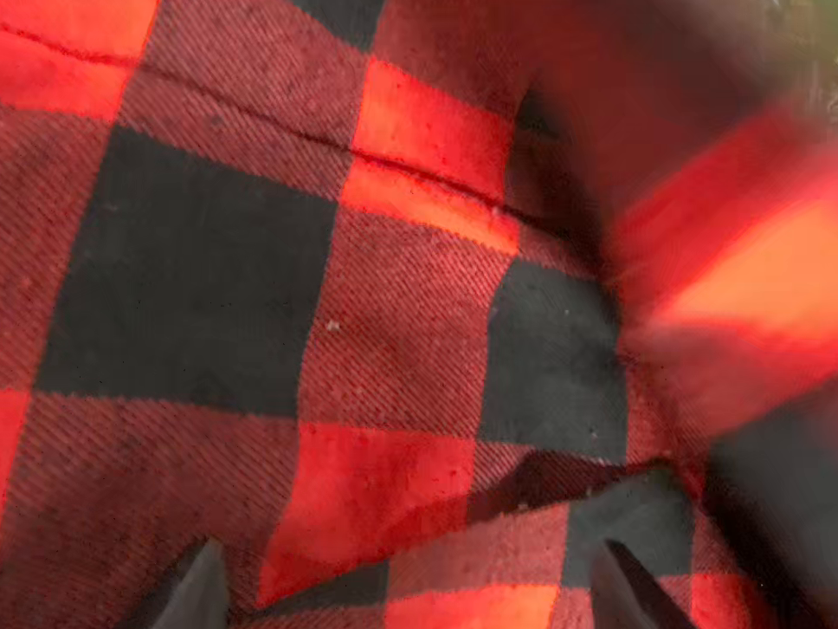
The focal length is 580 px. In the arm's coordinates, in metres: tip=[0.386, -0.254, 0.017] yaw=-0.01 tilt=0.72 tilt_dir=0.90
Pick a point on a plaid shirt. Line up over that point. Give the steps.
Plaid shirt: pixel (78, 249)
Where the gripper would land: (375, 564)
Offset right in the picture ≈ -0.046 m
Offset up in the picture ≈ 0.050 m
Picture right, in the arm's axes = (cos(yaw), sin(yaw)) = (cos(-0.01), sin(-0.01)) = (1.000, -0.010)
Picture up, in the arm's axes = (-sin(yaw), cos(yaw)) = (0.010, 1.000)
Move = offset right * picture right + offset up * picture up = -0.046 * (1.000, -0.010) + 0.050 * (0.010, 1.000) = (-0.045, 0.050) m
Target = tip + move = (0.386, -0.254) + (-0.045, 0.050) = (0.341, -0.204) m
Distance to move = sqrt((-0.045)^2 + 0.050^2) = 0.067 m
Lined up already (within 0.02 m)? 0.067 >= 0.02, so no
